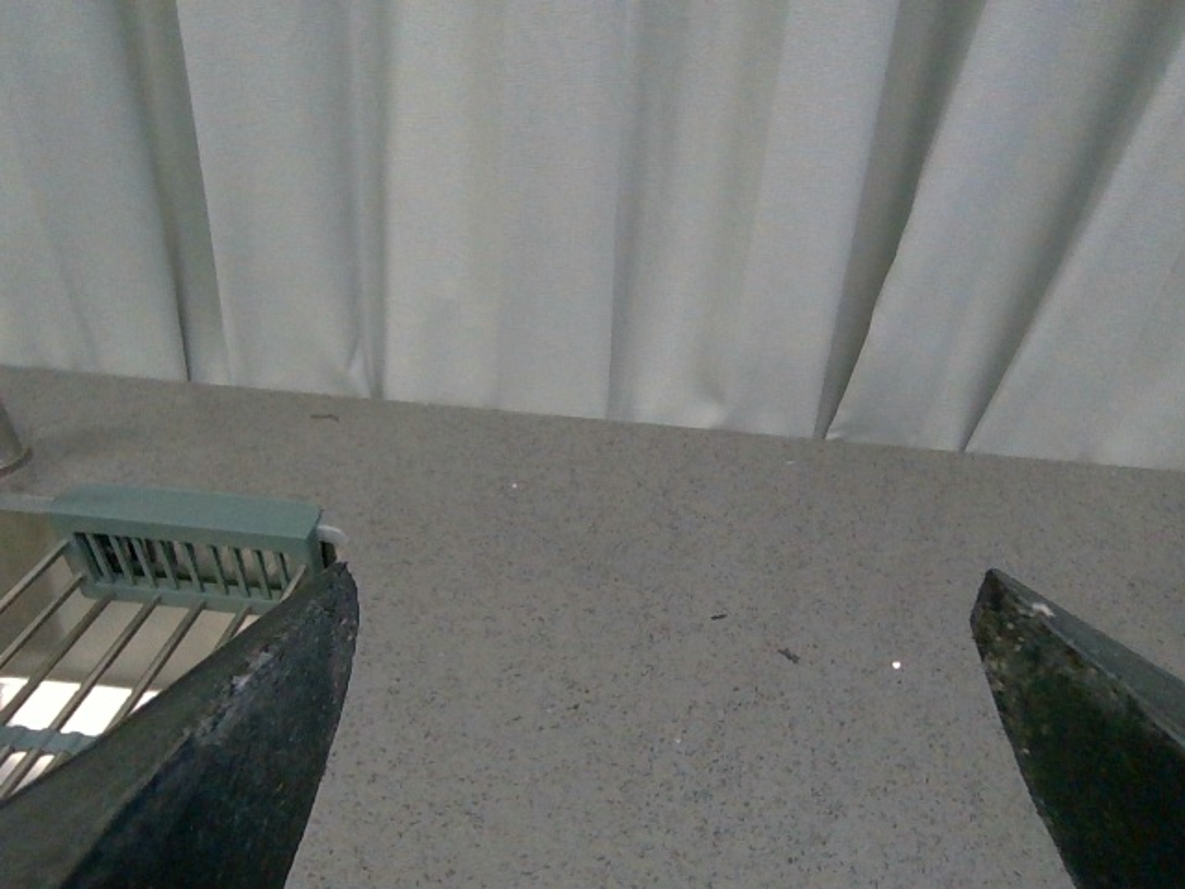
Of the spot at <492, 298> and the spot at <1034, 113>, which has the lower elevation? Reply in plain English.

The spot at <492, 298> is lower.

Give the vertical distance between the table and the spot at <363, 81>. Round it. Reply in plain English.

It's 26 centimeters up.

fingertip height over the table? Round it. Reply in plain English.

The drop is 27 centimeters.

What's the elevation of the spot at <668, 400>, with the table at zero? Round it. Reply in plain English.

Its height is 2 centimeters.

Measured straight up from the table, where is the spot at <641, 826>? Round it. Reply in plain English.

It's 0 centimeters up.

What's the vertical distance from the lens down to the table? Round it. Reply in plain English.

It's 34 centimeters up.

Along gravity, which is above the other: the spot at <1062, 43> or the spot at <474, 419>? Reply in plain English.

The spot at <1062, 43> is higher.

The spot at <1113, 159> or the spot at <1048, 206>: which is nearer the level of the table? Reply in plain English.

The spot at <1048, 206> is lower.

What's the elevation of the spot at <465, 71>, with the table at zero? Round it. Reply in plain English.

Its height is 27 centimeters.

